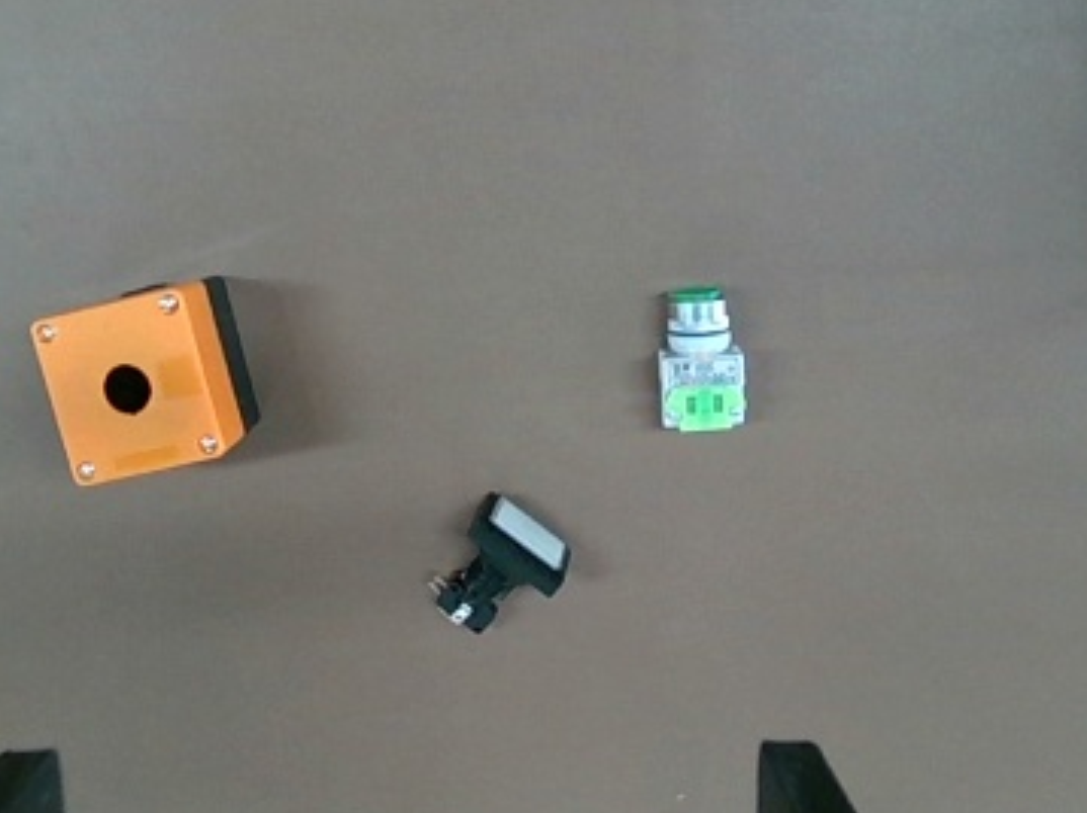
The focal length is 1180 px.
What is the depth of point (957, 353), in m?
0.552
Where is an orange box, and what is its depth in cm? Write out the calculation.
Pixel: (141, 368)
Endpoints: (54, 407), (242, 358)
Apparent size = √((242 - 54)² + (407 - 358)²) = 194 px
Real size ≈ 8.5 cm
Distance = focal length · real size / apparent size = 1180 · 8.5 / 194 = 51.7 cm
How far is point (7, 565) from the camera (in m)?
0.600
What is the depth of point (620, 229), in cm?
55.3
